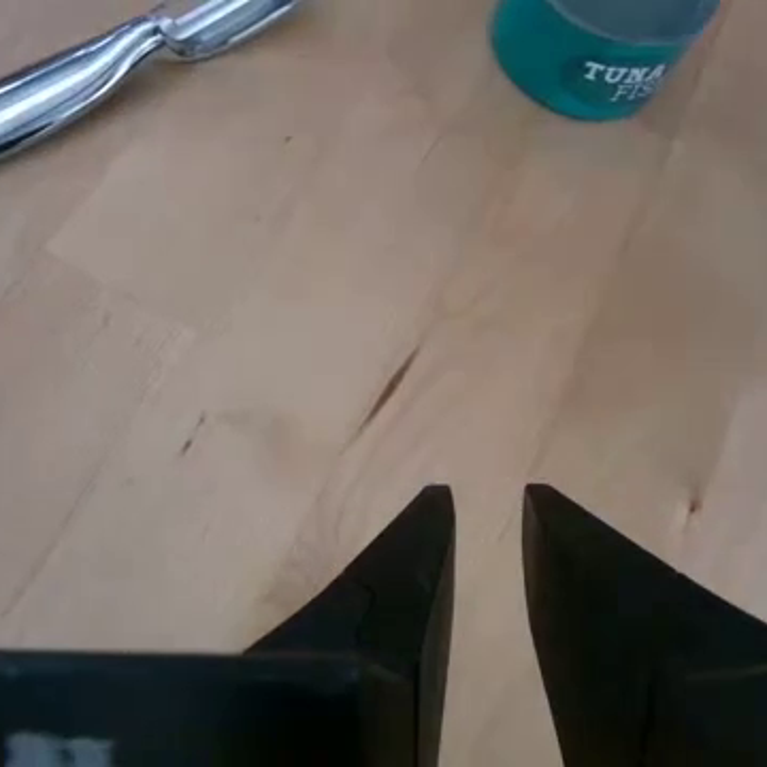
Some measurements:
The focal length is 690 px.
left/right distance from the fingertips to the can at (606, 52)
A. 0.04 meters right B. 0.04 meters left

A.

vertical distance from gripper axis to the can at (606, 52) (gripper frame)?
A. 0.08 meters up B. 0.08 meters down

A.

